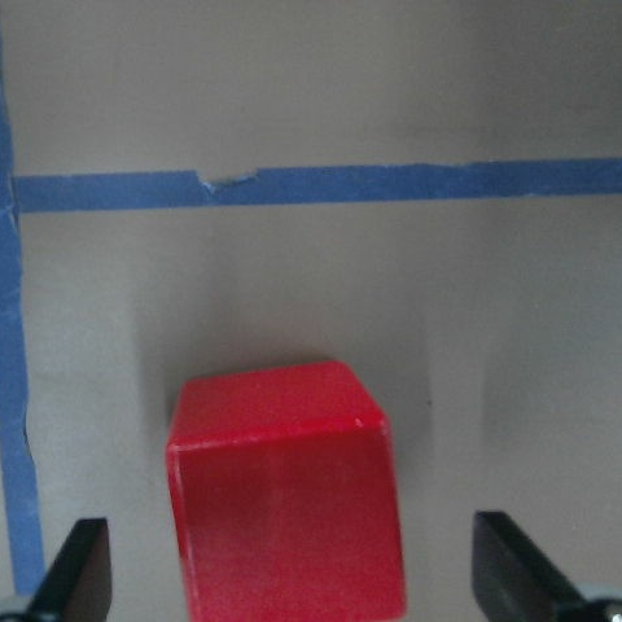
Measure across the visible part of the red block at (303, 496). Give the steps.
Actual size ≈ 4.7 cm
Edge pixels: (174, 510), (395, 487)
Apparent size = √((395 - 174)² + (510 - 487)²) = 222 px
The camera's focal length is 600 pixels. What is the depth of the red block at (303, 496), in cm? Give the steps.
Distance from the camera = focal length · actual size / apparent size = 600 · 4.7 / 222 = 12.7 cm
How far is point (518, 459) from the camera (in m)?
0.18
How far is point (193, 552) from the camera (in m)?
0.13
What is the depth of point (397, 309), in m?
0.17
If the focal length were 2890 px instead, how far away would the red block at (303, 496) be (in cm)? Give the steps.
Distance from the camera = focal length · actual size / apparent size = 2890 · 4.7 / 222 = 61.2 cm
